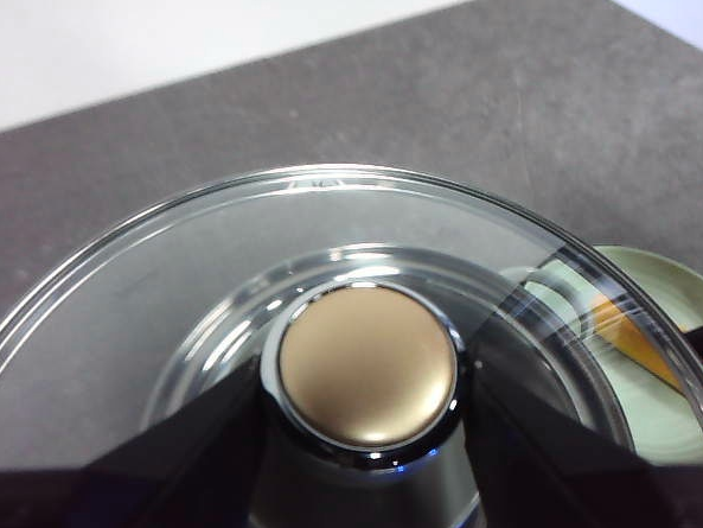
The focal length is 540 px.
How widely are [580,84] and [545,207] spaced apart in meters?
0.265

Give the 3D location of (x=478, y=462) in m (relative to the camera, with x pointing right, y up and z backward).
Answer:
(0.026, -0.040, -0.109)

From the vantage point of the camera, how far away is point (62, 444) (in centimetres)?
40.4

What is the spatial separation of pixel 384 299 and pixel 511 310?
0.078 meters

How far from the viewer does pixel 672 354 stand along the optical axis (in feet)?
0.525

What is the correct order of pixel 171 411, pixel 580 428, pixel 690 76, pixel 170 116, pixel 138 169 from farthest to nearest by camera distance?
pixel 690 76, pixel 170 116, pixel 138 169, pixel 171 411, pixel 580 428

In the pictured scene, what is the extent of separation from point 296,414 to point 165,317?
0.325 ft

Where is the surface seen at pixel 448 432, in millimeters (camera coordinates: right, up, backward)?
(18, -31, -100)

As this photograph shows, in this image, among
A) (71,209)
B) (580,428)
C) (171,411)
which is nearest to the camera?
(580,428)

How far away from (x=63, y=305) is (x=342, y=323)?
4.24 inches

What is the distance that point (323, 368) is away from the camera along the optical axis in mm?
104

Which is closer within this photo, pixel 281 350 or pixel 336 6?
pixel 281 350

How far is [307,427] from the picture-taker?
0.097 metres

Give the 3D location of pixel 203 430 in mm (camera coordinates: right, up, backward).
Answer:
(-25, -28, -92)

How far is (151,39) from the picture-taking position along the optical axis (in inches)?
25.30

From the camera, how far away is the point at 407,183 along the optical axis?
19.5 centimetres

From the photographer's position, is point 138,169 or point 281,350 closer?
point 281,350

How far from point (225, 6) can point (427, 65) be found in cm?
27.9

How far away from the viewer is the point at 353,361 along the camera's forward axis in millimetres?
105

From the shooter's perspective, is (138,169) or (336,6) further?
(336,6)

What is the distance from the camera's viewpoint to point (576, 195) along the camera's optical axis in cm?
58.6

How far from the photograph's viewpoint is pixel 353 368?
10.4 cm

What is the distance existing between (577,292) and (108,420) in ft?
1.188
